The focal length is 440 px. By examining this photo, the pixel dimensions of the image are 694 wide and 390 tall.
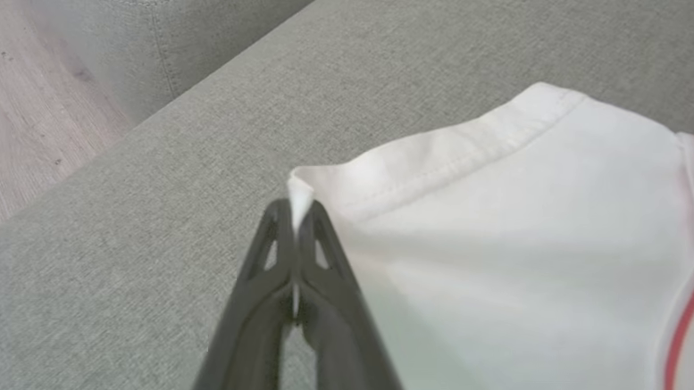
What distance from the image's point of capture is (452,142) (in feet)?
0.546

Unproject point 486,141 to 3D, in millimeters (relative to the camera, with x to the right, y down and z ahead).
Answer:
(51, -20, 167)

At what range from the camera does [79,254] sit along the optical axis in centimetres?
18.0

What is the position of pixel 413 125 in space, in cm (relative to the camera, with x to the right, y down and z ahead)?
(2.9, -3.0, 19.3)

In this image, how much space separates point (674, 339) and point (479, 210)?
65 millimetres

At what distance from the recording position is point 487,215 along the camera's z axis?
15.2cm

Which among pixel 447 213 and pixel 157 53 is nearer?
pixel 447 213

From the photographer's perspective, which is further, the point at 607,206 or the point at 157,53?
the point at 157,53

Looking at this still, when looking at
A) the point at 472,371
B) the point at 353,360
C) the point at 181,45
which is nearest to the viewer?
the point at 353,360

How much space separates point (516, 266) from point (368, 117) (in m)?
0.090

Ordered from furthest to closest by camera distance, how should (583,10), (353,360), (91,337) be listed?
(583,10), (91,337), (353,360)

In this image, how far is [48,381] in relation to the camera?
15.1cm

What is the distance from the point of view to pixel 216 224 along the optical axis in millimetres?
177

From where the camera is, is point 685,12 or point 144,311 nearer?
point 144,311

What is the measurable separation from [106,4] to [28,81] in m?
0.567

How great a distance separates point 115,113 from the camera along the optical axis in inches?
27.06

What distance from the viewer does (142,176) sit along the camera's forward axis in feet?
0.663

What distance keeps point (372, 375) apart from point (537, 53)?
0.190m

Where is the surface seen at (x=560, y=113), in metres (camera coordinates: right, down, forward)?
(0.080, -0.031, 0.172)

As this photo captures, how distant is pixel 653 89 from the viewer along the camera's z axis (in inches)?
7.52

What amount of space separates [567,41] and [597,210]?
96 millimetres

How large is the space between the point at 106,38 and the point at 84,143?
1.212 feet

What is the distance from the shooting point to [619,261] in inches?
5.73
